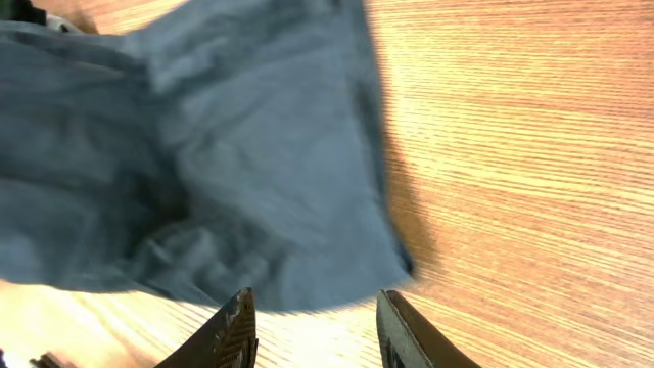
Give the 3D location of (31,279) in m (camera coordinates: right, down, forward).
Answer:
(-0.231, 0.076, 0.259)

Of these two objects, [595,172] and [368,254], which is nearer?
[595,172]

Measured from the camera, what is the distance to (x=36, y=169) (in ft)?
0.864

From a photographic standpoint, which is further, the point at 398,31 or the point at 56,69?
the point at 56,69

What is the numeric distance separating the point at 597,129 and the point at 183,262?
324 mm

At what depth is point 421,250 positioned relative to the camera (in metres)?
0.227

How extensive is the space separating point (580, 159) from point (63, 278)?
14.95 inches

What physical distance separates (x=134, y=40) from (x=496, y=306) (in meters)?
0.434

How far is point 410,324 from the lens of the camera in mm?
71

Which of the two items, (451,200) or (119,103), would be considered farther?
(119,103)

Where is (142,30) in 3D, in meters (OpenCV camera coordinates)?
(-0.204, -0.172, 0.369)

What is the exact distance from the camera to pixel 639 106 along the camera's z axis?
17.3 cm

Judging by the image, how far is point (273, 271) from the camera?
0.933 feet

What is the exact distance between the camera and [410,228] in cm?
23.1

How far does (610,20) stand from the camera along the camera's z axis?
179 mm

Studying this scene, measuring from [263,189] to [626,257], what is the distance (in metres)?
0.247

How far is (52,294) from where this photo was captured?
475 millimetres
